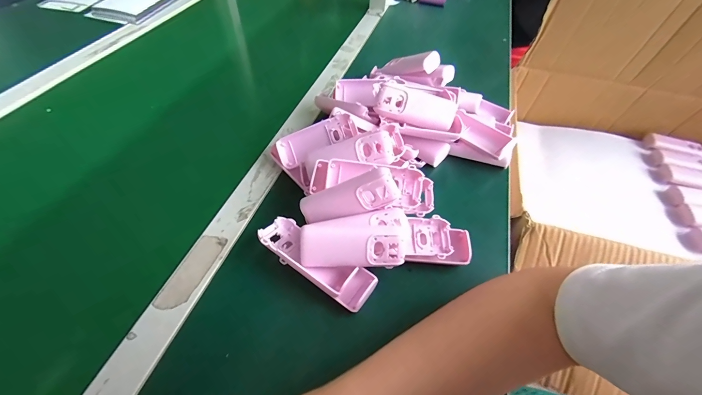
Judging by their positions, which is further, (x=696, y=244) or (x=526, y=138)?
(x=526, y=138)

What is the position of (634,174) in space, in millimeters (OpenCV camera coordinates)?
(576, -48, 637)

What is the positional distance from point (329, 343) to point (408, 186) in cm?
19.2

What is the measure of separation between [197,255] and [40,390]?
1.700ft

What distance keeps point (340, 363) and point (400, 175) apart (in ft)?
0.683

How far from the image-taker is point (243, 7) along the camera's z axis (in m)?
1.394

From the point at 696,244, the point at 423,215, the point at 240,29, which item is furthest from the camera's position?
the point at 240,29

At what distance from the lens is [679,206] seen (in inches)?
22.04

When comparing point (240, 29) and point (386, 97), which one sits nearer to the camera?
point (386, 97)

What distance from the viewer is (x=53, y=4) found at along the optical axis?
693 mm

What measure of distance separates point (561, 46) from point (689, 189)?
1.146ft

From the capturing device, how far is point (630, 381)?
202 millimetres

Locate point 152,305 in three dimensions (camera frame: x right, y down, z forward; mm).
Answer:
(-193, 105, 306)

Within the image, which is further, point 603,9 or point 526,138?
point 526,138

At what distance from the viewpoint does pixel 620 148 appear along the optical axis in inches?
26.28

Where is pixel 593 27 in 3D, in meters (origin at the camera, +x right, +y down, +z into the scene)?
(0.437, -0.306, 0.565)

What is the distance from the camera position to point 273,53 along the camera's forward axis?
151.5 centimetres

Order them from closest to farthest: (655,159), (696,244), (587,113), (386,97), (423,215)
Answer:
(423,215) → (386,97) → (696,244) → (655,159) → (587,113)

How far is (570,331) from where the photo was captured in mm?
230

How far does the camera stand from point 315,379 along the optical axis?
1.005 ft

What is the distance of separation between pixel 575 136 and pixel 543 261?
459mm

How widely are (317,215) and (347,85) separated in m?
0.232

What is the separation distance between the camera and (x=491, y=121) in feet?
1.585
